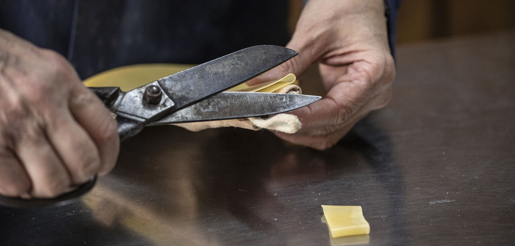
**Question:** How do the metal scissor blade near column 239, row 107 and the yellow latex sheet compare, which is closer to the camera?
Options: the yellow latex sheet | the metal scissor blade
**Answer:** the metal scissor blade

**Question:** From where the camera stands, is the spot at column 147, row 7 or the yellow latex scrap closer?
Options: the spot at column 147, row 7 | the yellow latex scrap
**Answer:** the yellow latex scrap

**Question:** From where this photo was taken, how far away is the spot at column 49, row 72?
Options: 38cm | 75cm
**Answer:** 38cm

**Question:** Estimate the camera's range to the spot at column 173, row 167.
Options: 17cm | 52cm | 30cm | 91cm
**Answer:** 52cm

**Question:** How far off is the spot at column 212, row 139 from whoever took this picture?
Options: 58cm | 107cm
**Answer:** 58cm

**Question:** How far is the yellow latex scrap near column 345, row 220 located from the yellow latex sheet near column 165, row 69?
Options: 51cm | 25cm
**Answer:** 25cm

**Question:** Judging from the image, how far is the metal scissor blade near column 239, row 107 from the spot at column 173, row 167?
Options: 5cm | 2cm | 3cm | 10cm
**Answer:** 10cm

